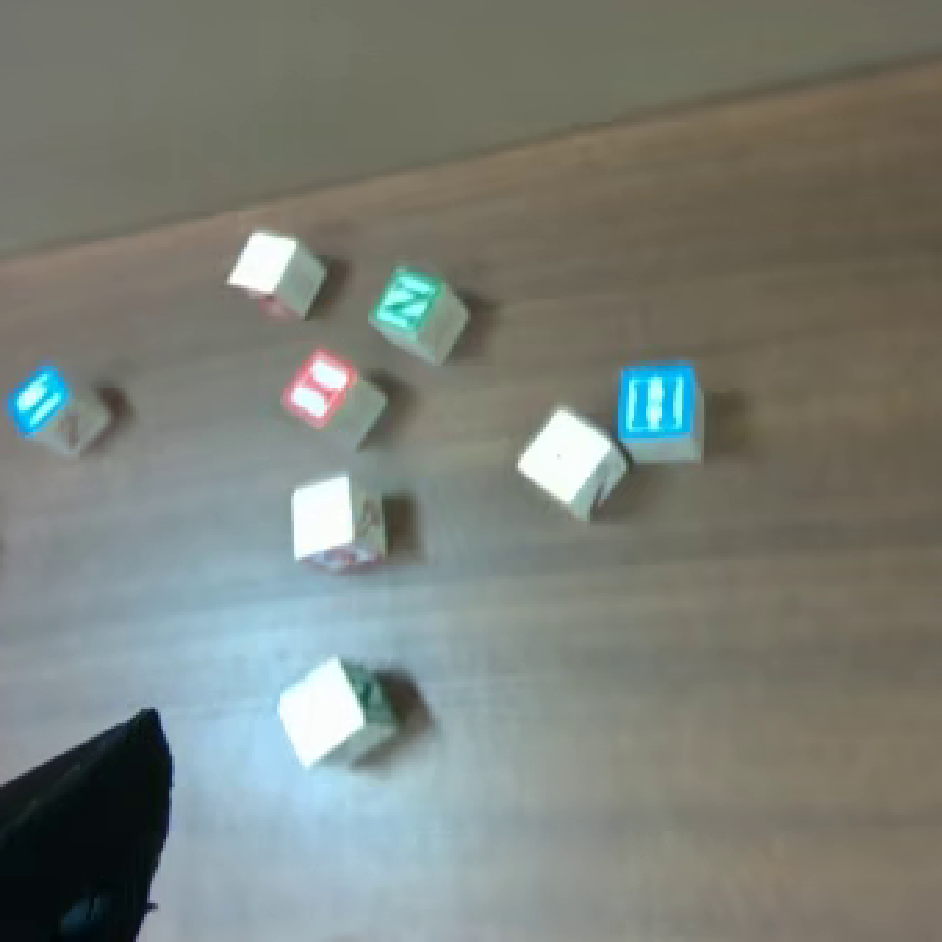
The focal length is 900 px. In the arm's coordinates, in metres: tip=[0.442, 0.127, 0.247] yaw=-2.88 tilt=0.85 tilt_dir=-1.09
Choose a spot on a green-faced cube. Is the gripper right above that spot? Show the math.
Green-faced cube: at (419, 314)
Where the gripper would land: (777, 801)
Offset right in the picture ~ -0.147 m
Offset up in the picture ~ 0.209 m
Picture right, in the arm's axes = (cos(yaw), sin(yaw)) = (cos(-2.88), sin(-2.88)) = (-0.966, -0.259)
Picture up, in the arm's axes = (-sin(yaw), cos(yaw)) = (0.259, -0.966)
Move = offset right * picture right + offset up * picture up = -0.147 * (-0.966, -0.259) + 0.209 * (0.259, -0.966) = (0.196, -0.164) m
Goal = tip + move = (0.442, 0.127) + (0.196, -0.164) = (0.638, -0.037) m
Length of the move = sqrt(0.196**2 + (-0.164)**2) = 0.256 m
Lined up (within 0.02 m)? 0.256 >= 0.02, so no
